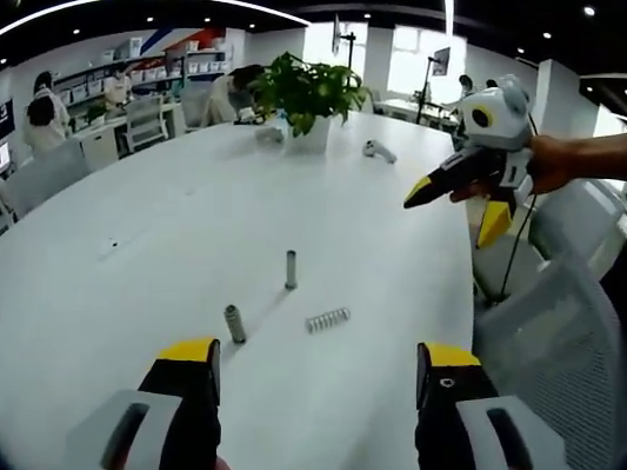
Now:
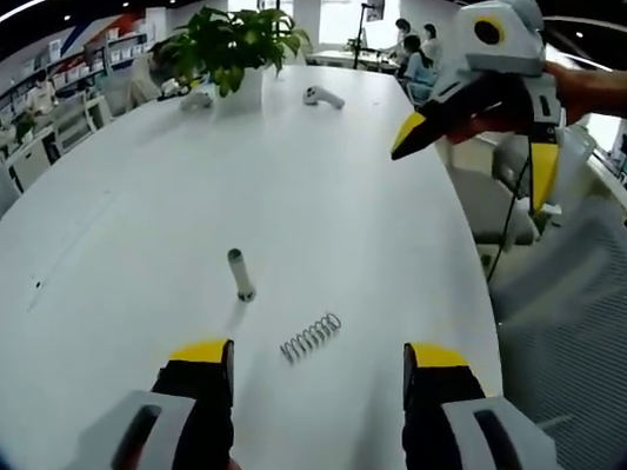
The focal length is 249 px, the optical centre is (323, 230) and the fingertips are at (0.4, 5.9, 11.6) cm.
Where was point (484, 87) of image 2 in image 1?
[480, 159]
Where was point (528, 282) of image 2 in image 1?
[503, 319]
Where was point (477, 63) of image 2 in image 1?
[475, 140]
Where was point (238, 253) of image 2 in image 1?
[293, 254]
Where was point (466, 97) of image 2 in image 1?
[464, 166]
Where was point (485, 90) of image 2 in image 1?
[481, 161]
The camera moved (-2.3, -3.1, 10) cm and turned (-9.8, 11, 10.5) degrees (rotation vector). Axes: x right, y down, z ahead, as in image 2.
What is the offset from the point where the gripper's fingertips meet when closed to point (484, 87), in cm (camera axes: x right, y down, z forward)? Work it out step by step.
Match in image 1: (480, 159)
Lens distortion: too large to triangulate
Depth by eye ≈ 16.1 cm
Right of the camera ≈ 14.5 cm
Down from the camera ≈ -12.8 cm
Offset = (right, down, depth) − fingertips = (14.5, -12.8, 16.1) − (0.4, 5.9, 11.6) = (14.1, -18.7, 4.5) cm
Between the fingers? no
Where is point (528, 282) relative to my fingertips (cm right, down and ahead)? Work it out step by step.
Match in image 1: (503, 319)
Lens distortion: too large to triangulate
Depth by eye ≈ 19.2 cm
Right of the camera ≈ 21.8 cm
Down from the camera ≈ 5.4 cm
Offset = (right, down, depth) − fingertips = (21.8, 5.4, 19.2) − (0.4, 5.9, 11.6) = (21.4, -0.5, 7.6) cm
Between the fingers? no
